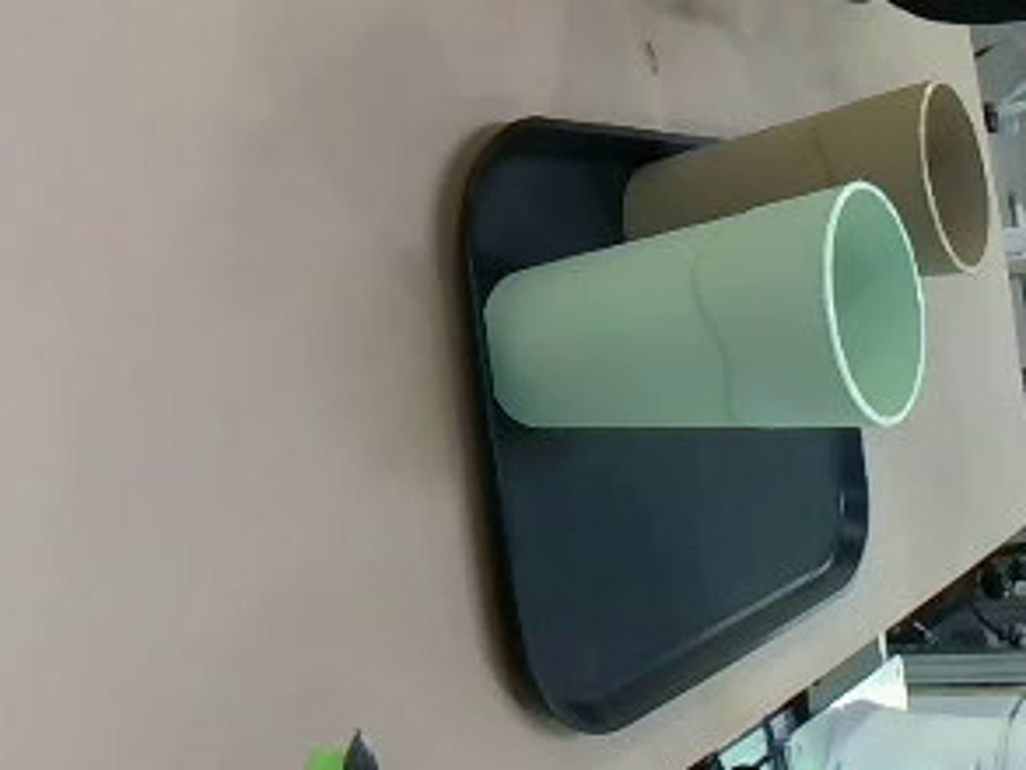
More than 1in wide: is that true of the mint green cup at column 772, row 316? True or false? true
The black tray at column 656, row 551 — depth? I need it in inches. 23.0
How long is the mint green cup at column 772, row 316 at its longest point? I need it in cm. 17.2
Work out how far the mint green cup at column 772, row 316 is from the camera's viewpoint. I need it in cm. 42.0
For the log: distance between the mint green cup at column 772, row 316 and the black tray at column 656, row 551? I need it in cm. 20.5
